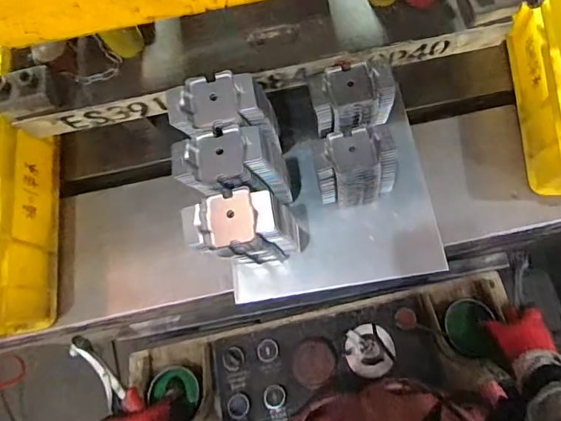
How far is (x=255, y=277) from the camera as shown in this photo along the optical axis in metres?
0.62

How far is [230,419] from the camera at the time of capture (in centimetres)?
70.4

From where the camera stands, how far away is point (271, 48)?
546mm

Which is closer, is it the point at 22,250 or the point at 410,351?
the point at 22,250

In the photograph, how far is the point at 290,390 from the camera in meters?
0.70

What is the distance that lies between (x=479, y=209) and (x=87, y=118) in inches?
19.61

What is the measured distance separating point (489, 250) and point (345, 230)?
38.4cm

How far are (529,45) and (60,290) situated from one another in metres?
0.68

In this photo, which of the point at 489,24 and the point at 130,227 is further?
the point at 130,227

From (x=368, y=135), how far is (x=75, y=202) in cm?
40.3

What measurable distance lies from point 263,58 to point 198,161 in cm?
15.9

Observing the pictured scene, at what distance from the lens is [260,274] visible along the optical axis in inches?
24.50

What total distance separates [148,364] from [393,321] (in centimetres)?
35.8

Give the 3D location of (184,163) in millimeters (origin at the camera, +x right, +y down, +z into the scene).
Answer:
(-92, -48, 472)

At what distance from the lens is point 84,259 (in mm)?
657

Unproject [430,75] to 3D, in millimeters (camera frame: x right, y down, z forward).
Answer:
(215, -193, 648)

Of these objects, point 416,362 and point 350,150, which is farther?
point 416,362

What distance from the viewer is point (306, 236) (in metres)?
0.61

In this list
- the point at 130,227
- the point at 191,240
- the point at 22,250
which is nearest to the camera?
the point at 191,240

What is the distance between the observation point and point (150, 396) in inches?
27.38

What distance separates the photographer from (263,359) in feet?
2.35

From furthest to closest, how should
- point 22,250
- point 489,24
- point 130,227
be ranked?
point 130,227, point 22,250, point 489,24

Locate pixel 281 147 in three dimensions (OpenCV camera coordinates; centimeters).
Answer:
(0.4, -8.6, 63.8)
